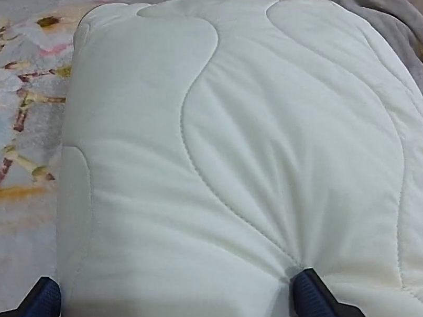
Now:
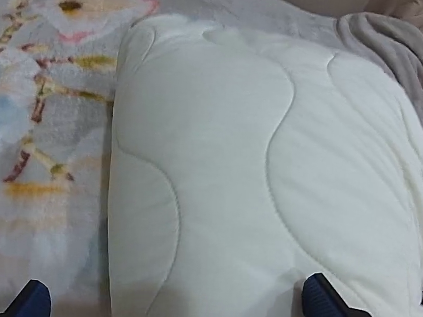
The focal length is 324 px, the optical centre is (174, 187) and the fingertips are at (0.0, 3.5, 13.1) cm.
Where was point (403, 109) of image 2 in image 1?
[370, 38]
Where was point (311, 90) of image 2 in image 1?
[244, 34]
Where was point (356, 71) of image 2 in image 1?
[306, 10]
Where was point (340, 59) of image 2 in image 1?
[285, 2]
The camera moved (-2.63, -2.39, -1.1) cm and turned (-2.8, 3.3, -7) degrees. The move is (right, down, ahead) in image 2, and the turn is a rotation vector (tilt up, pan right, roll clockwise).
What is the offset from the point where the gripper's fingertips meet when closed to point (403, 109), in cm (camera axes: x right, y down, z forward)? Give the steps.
Same point in image 1: (370, 38)
Lens distortion: too large to triangulate
Depth ~ 16.9 cm
Right of the camera ~ 15.1 cm
Down from the camera ~ -5.1 cm
From the fingertips = (right, down, depth) - fingertips = (15.1, -5.1, 16.9) - (0.0, 3.5, 13.1) = (15.1, -8.6, 3.8) cm
Between the fingers? no
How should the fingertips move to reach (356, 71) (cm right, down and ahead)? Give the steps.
Same point in image 1: (306, 10)
Lens distortion: too large to triangulate
Depth ~ 17.9 cm
Right of the camera ~ 12.0 cm
Down from the camera ~ -7.6 cm
From the fingertips = (right, down, depth) - fingertips = (12.0, -7.6, 17.9) - (0.0, 3.5, 13.1) = (12.0, -11.1, 4.8) cm
Between the fingers? no
